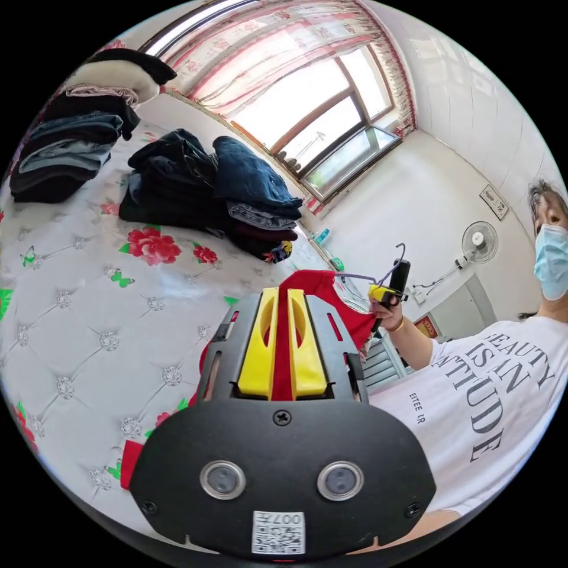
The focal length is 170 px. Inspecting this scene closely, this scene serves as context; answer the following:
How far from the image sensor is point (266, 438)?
0.040 m

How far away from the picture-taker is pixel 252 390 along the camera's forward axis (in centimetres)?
6.0

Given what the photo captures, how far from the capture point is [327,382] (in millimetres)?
64

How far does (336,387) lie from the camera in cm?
6.1

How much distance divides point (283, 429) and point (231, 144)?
3.727 feet

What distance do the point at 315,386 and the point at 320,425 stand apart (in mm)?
19

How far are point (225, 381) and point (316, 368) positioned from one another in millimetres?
41

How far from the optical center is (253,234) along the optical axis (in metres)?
1.031

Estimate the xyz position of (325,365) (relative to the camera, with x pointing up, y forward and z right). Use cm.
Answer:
(-3.5, 7.0, 1.8)

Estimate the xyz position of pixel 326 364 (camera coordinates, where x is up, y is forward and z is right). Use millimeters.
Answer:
(-35, 70, 19)

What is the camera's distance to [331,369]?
6.8cm

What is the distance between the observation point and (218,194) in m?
0.771

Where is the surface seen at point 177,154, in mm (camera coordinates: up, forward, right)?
(623, 526, -503)

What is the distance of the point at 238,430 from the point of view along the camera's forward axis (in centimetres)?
4.1

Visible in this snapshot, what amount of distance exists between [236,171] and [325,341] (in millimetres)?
948

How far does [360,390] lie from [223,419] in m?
0.056

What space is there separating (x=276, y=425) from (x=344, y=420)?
0.023 meters

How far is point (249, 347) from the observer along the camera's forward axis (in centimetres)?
7.6
